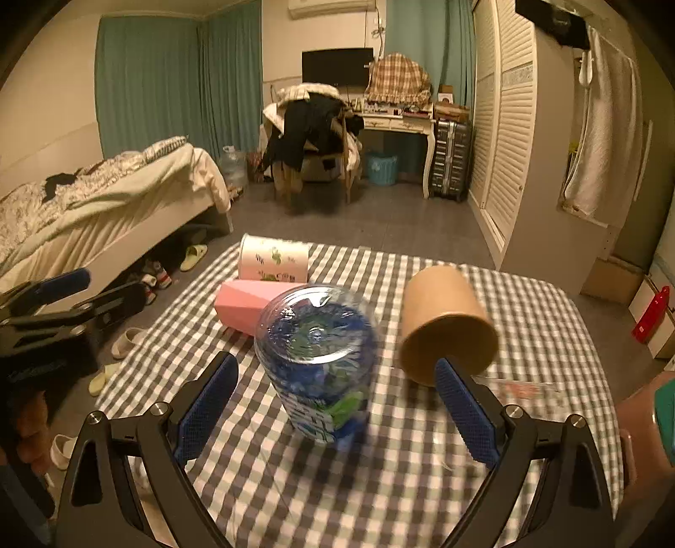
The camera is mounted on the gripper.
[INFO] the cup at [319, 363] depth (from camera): 121mm
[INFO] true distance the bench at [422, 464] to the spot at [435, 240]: 1520mm
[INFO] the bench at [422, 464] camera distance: 157mm
